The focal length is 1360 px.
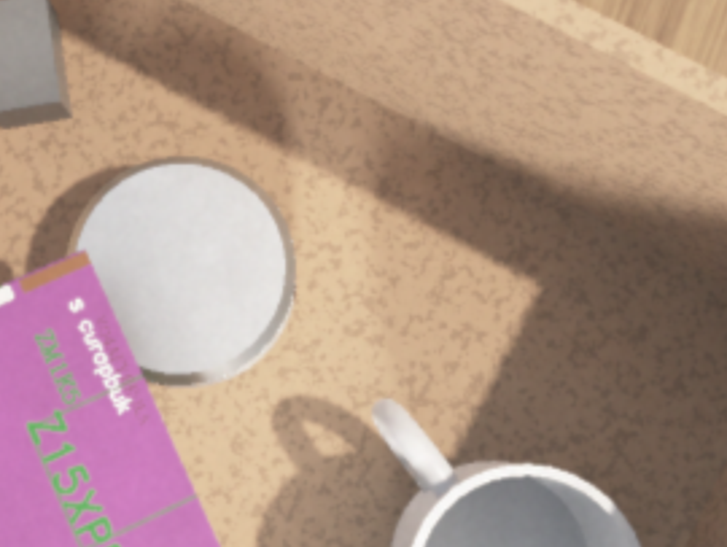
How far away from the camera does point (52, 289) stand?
1.494 feet

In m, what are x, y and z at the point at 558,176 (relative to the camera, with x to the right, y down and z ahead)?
(0.073, -0.036, 0.510)

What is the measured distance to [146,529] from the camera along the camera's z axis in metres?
0.450

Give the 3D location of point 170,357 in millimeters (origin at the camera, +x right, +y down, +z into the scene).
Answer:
(-70, 30, 488)

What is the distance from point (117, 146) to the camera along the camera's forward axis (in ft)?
1.745

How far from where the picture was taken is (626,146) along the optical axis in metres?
0.439

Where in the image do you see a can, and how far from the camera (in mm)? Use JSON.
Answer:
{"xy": [189, 268], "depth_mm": 492}

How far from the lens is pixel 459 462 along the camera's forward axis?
523 millimetres

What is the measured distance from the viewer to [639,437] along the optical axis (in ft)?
1.730

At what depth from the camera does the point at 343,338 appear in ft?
1.728

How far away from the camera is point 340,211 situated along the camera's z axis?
533mm
